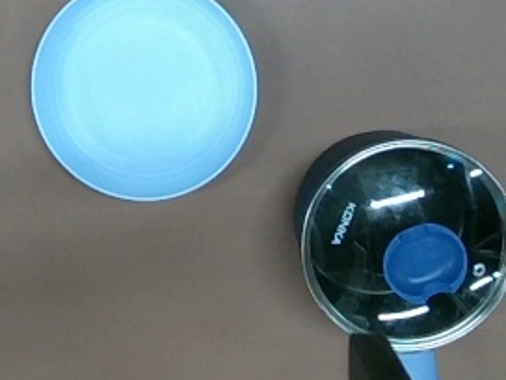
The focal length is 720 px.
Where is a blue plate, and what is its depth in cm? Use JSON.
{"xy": [144, 84], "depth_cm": 64.8}
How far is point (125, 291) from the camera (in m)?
0.668
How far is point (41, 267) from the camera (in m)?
0.668
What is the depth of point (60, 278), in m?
0.669
